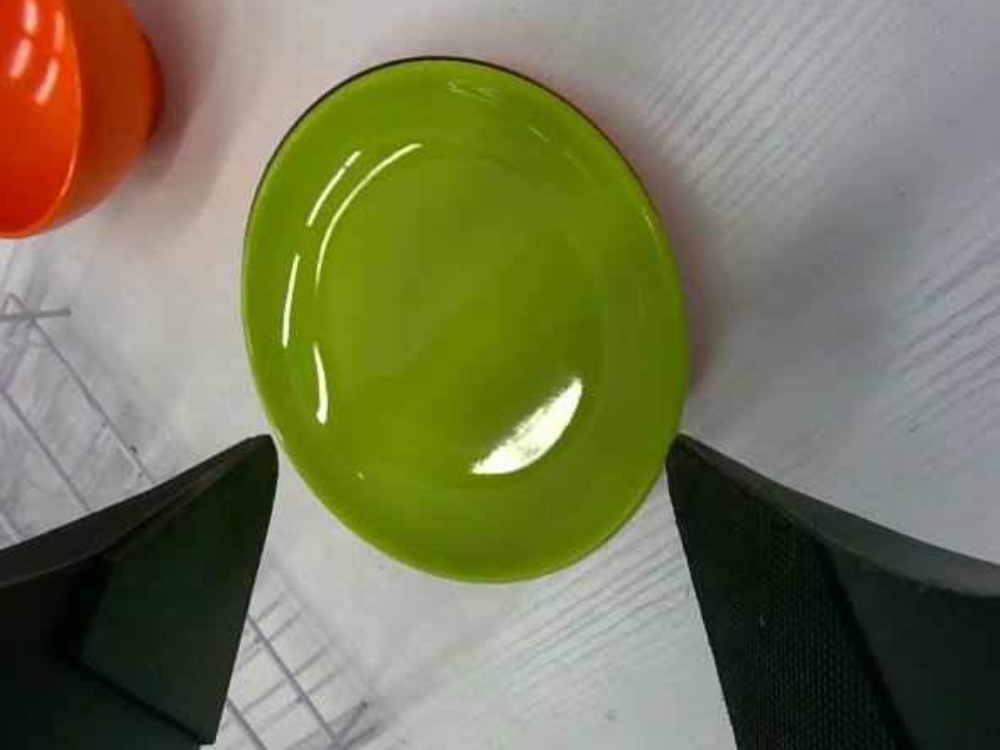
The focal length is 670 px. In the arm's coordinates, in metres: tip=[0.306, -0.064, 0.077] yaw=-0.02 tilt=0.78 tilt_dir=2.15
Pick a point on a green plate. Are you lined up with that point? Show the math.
Green plate: at (465, 309)
Going straight down, the gripper lands at: (560, 374)
Offset right in the picture ≈ -0.032 m
Offset up in the picture ≈ 0.016 m
Picture right, in the arm's axes = (cos(yaw), sin(yaw)) = (cos(-0.02), sin(-0.02)) = (1.000, -0.020)
Picture up, in the arm's axes = (-sin(yaw), cos(yaw)) = (0.020, 1.000)
Move = offset right * picture right + offset up * picture up = -0.032 * (1.000, -0.020) + 0.016 * (0.020, 1.000) = (-0.032, 0.017) m
Goal = tip + move = (0.306, -0.064) + (-0.032, 0.017) = (0.274, -0.047) m
Distance to move = sqrt((-0.032)^2 + 0.017^2) = 0.036 m
Lined up (within 0.02 m)? 0.036 >= 0.02, so no
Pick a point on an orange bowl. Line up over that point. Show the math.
Orange bowl: at (41, 83)
Going straight down, the gripper lands at: (560, 374)
Offset right in the picture ≈ -0.210 m
Offset up in the picture ≈ 0.093 m
Picture right, in the arm's axes = (cos(yaw), sin(yaw)) = (cos(-0.02), sin(-0.02)) = (1.000, -0.020)
Picture up, in the arm's axes = (-sin(yaw), cos(yaw)) = (0.020, 1.000)
Move = offset right * picture right + offset up * picture up = -0.210 * (1.000, -0.020) + 0.093 * (0.020, 1.000) = (-0.208, 0.097) m
Goal = tip + move = (0.306, -0.064) + (-0.208, 0.097) = (0.098, 0.033) m
Distance to move = sqrt((-0.208)^2 + 0.097^2) = 0.230 m
Lined up to begin with (within 0.02 m)? 0.230 >= 0.02, so no
